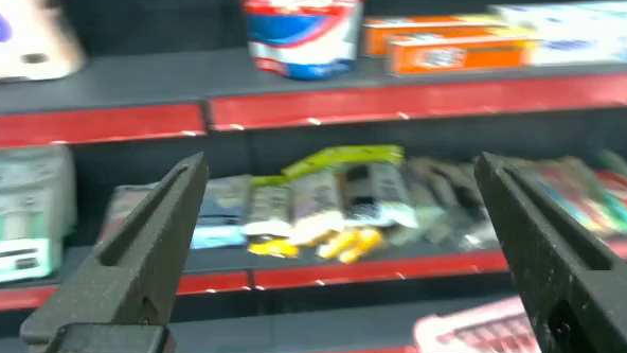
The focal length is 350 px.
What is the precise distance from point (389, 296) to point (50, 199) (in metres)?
0.926

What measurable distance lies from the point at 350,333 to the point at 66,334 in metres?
1.052

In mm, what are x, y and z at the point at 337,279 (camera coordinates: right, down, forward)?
(48, 217, 740)

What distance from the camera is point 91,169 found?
2.958ft

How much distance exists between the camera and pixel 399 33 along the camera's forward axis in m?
0.450

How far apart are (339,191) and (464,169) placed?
330 millimetres

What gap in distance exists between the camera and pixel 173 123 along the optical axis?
448 mm

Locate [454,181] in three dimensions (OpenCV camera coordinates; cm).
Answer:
(32.8, 1.2, 82.2)

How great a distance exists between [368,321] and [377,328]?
0.032 metres

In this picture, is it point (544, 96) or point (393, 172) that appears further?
point (393, 172)

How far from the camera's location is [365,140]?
0.870 m

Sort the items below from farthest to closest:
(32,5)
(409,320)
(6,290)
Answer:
(409,320)
(6,290)
(32,5)

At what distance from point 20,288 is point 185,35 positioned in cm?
61.9

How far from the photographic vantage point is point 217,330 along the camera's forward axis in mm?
1038

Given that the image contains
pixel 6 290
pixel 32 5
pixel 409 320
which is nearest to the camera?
pixel 32 5

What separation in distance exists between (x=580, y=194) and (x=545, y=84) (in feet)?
1.635

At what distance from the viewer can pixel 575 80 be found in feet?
1.468

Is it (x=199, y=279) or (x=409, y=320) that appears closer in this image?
(x=199, y=279)

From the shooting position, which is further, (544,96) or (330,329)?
(330,329)

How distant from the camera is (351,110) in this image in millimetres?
451

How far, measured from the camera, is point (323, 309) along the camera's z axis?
1.064m

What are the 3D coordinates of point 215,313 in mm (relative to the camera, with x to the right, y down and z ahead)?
(-303, 419, 1070)

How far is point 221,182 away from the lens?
0.875 m
